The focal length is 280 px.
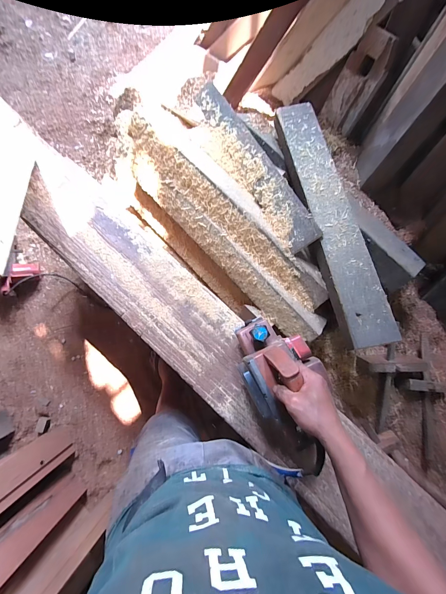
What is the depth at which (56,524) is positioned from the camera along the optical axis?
43.10 inches

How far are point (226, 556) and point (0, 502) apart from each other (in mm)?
1099

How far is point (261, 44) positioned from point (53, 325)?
140.8cm

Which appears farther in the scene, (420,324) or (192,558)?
(420,324)

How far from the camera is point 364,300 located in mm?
667

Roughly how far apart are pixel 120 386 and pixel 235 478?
1020 millimetres

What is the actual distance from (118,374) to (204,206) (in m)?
0.94

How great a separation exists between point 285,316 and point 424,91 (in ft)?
2.28

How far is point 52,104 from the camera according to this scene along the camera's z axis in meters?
1.52

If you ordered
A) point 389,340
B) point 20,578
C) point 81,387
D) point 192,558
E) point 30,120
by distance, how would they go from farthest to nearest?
point 30,120 > point 81,387 > point 20,578 > point 389,340 > point 192,558

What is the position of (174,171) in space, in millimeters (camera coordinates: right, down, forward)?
(-139, -360, 800)

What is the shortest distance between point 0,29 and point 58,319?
1.68 metres

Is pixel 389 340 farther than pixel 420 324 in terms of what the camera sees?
No

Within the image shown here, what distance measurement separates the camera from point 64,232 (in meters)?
0.73

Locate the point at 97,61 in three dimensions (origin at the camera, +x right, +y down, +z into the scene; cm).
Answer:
(-70.2, -132.1, 156.6)

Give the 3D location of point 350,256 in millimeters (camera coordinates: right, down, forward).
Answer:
(322, -103, 707)

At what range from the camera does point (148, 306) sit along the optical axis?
696 millimetres

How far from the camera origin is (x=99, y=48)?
5.202ft

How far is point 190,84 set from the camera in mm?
1299

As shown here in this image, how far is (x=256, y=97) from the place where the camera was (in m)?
1.10

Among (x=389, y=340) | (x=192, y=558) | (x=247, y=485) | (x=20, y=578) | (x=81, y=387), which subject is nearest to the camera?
(x=192, y=558)

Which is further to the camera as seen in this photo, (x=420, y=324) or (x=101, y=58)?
(x=101, y=58)

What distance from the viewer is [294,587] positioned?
0.22 metres
